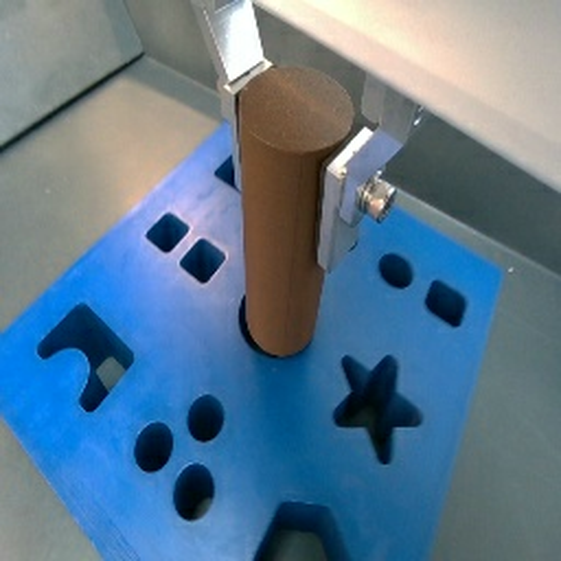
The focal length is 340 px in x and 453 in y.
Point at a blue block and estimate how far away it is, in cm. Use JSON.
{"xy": [207, 445], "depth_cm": 16.5}
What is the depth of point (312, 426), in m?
0.171
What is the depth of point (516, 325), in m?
0.262
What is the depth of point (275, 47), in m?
0.356
